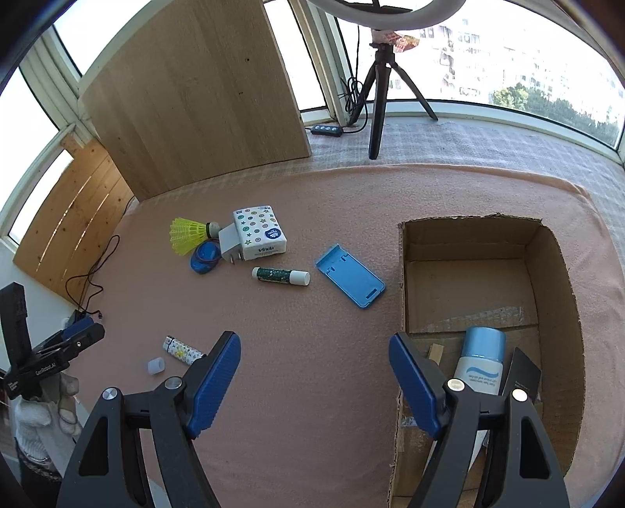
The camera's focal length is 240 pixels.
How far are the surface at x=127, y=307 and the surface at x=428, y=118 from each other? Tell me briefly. Estimated: 70.6 centimeters.
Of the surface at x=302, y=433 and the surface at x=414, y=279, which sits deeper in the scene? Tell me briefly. The surface at x=414, y=279 is further away.
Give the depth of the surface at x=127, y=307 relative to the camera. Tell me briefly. About 36.1 centimeters.
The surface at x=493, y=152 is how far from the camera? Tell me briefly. Estimated at 29.7 centimeters.
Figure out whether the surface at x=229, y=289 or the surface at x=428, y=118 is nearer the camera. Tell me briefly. The surface at x=229, y=289 is closer to the camera.
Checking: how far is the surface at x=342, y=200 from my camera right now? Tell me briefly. That's 32.2 centimeters.
